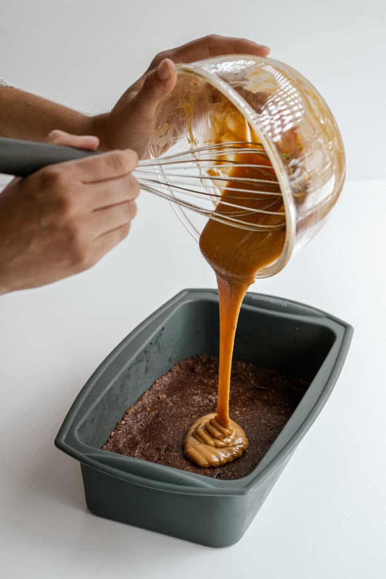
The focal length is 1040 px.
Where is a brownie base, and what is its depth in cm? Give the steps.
Location: (197, 401)
Endpoints: (103, 445), (303, 393)
Size in the image = sqrt((303 - 103)^2 + (445 - 393)^2) = 207 px
True size ≈ 18.2 cm
Distance = focal length * true size / size in the image = 1040 * 18.2 / 207 = 91.4 cm
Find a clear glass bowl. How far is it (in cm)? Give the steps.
Location: (272, 124)
Endpoints: (178, 65), (336, 199)
Size in the image = sqrt((336 - 178)^2 + (199 - 65)^2) = 207 px
True size ≈ 14.7 cm
Distance = focal length * true size / size in the image = 1040 * 14.7 / 207 = 73.9 cm
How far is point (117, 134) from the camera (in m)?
0.93
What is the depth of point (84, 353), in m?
1.00
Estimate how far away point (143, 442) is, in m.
0.87
